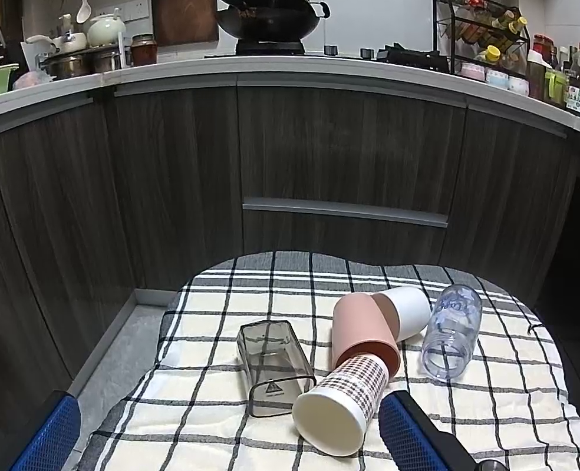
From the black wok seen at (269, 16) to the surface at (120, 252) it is eighty-five centimetres.
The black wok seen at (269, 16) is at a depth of ninety-one centimetres.
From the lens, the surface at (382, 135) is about eighty-nine centimetres away.
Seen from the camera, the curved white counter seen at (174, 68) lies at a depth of eighty-two centimetres.
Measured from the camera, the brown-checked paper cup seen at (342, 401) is twenty-eight centimetres away.
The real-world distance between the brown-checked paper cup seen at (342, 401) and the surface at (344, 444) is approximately five centimetres.
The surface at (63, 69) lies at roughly one hundred fourteen centimetres from the camera.
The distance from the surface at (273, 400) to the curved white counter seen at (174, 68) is eighty centimetres.
